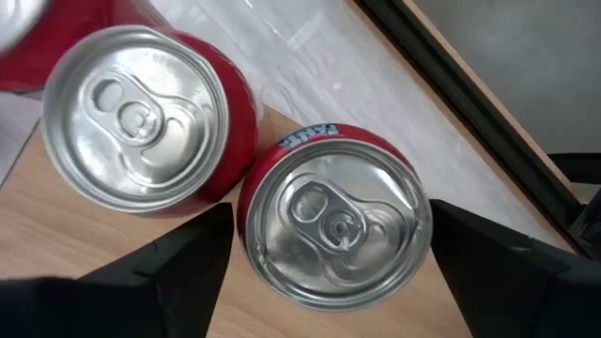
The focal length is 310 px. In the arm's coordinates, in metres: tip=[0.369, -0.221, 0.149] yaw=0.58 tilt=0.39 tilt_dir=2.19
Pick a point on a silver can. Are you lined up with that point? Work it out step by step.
Silver can: pixel (334, 212)
Where the gripper would land: (327, 221)
Offset right in the picture ~ 0.000 m
Offset up in the picture ~ 0.006 m
Picture right, in the arm's axes = (cos(yaw), sin(yaw)) = (cos(0.58), sin(0.58)) = (0.836, 0.548)
Picture up, in the arm's axes = (-sin(yaw), cos(yaw)) = (-0.548, 0.836)
Move = offset right * picture right + offset up * picture up = 0.000 * (0.836, 0.548) + 0.006 * (-0.548, 0.836) = (-0.003, 0.005) m
New position = tip + move = (0.369, -0.221) + (-0.003, 0.005) = (0.366, -0.216) m
Distance to move = sqrt((-0.003)**2 + 0.005**2) = 0.006 m
Lined up (within 0.02 m)? 0.006 < 0.02, so yes
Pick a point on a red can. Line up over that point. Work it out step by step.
Red can: pixel (151, 118)
Where the gripper would land: (327, 221)
Offset right in the picture ~ -0.055 m
Offset up in the picture ~ 0.033 m
Picture right, in the arm's axes = (cos(yaw), sin(yaw)) = (cos(0.58), sin(0.58)) = (0.836, 0.548)
Picture up, in the arm's axes = (-sin(yaw), cos(yaw)) = (-0.548, 0.836)
Move = offset right * picture right + offset up * picture up = -0.055 * (0.836, 0.548) + 0.033 * (-0.548, 0.836) = (-0.064, -0.003) m
New position = tip + move = (0.369, -0.221) + (-0.064, -0.003) = (0.305, -0.224) m
Distance to move = sqrt((-0.064)**2 + (-0.003)**2) = 0.064 m
Lined up before moving (within 0.02 m)? 0.064 >= 0.02, so no
